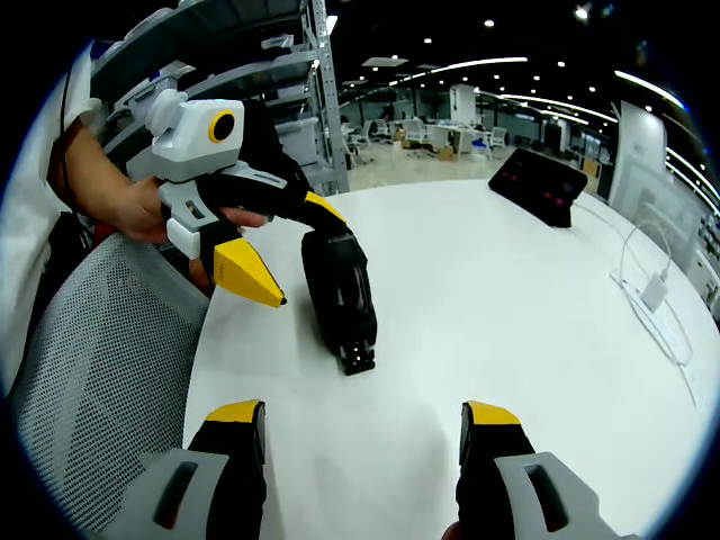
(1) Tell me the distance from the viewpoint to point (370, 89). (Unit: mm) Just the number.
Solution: 4276
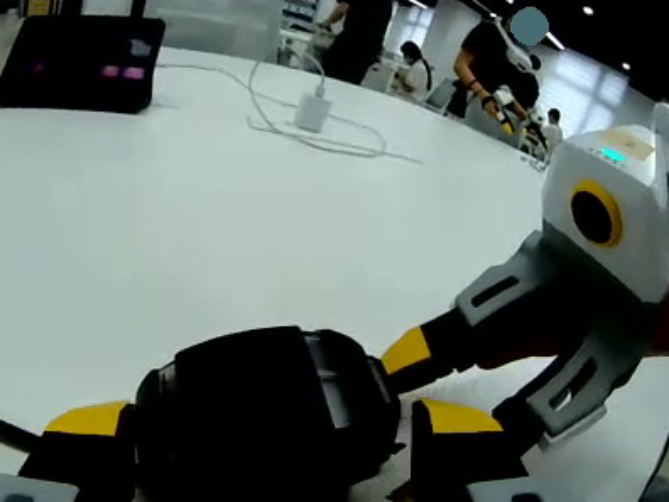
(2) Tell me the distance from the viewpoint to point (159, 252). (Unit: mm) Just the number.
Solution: 219
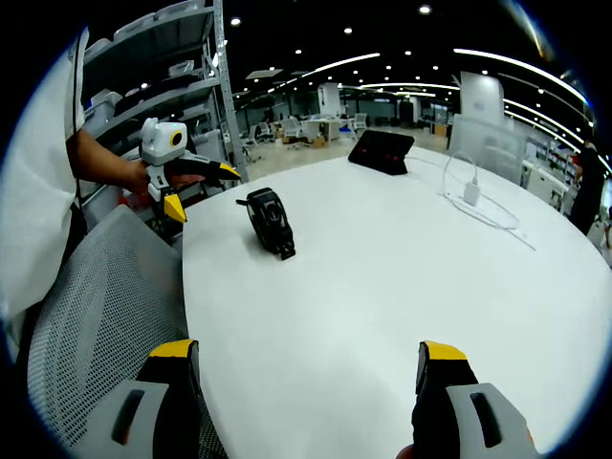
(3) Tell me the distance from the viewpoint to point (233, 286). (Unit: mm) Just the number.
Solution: 252
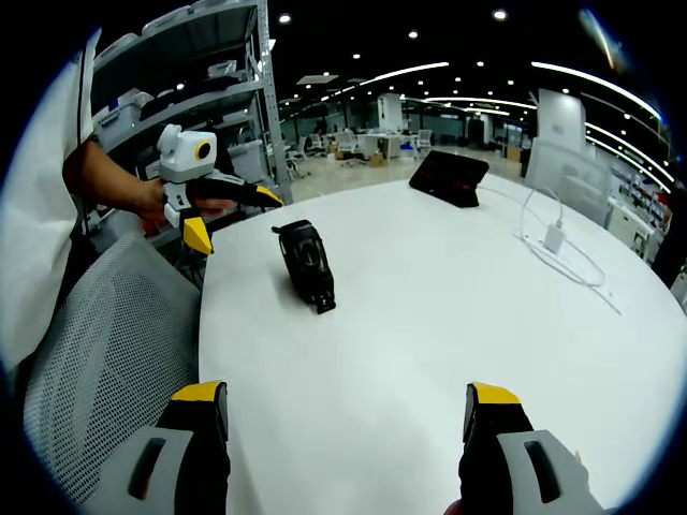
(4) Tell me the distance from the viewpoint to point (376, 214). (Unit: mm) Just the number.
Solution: 456
